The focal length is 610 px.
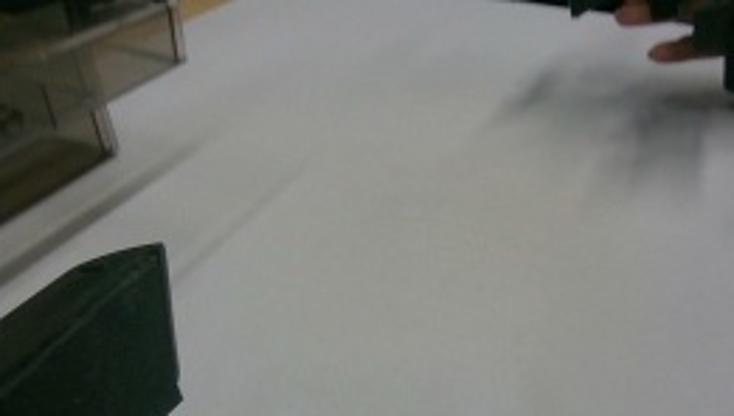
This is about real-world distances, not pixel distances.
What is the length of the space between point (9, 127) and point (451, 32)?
39.9 centimetres

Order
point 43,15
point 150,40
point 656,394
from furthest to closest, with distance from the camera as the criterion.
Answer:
point 43,15, point 150,40, point 656,394

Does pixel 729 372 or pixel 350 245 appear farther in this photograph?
pixel 350 245

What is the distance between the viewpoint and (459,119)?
0.41 metres

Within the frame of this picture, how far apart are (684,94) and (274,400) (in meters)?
0.38

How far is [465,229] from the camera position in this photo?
0.998 feet

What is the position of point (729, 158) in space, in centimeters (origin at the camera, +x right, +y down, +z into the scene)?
(22.1, -3.0, 35.8)

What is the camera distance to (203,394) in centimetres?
22.4

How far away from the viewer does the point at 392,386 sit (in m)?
0.22

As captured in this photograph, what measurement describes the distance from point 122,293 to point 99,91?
0.690 feet

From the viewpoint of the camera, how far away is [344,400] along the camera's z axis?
219 mm

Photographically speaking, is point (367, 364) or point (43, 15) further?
point (43, 15)

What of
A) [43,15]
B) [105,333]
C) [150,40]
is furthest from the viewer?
[43,15]

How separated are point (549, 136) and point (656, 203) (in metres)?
0.09

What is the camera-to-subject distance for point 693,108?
0.42 m

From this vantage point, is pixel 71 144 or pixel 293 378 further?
pixel 71 144

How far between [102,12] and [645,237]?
28.3 cm

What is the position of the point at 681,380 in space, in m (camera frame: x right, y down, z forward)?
(0.120, 0.066, 0.221)

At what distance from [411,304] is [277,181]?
0.405 feet

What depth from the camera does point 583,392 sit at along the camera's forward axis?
219mm

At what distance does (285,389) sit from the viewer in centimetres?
22.4

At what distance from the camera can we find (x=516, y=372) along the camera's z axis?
22.7 cm

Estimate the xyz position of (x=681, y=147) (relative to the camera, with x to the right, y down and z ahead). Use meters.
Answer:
(0.197, -0.038, 0.372)
